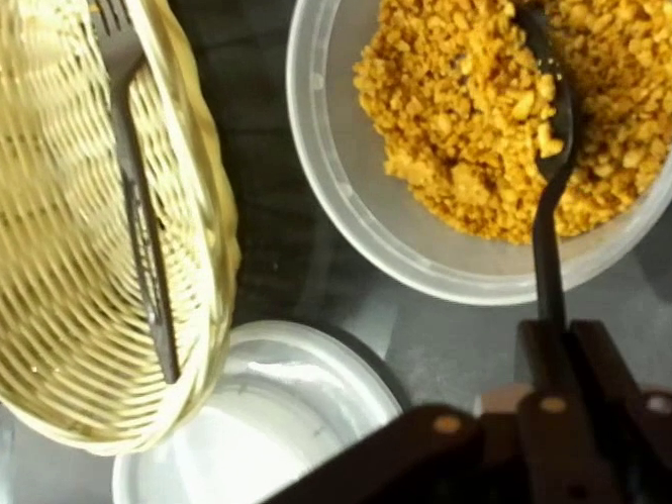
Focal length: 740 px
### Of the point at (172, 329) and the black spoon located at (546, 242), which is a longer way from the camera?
The point at (172, 329).

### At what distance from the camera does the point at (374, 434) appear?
About 115 millimeters.

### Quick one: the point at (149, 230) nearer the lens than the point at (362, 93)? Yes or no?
No.

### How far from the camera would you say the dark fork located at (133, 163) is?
About 290 millimeters.

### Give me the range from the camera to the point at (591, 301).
About 233 millimeters.

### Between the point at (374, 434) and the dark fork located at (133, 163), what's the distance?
About 202 millimeters.

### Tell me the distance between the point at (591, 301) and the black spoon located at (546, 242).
About 70 millimeters.

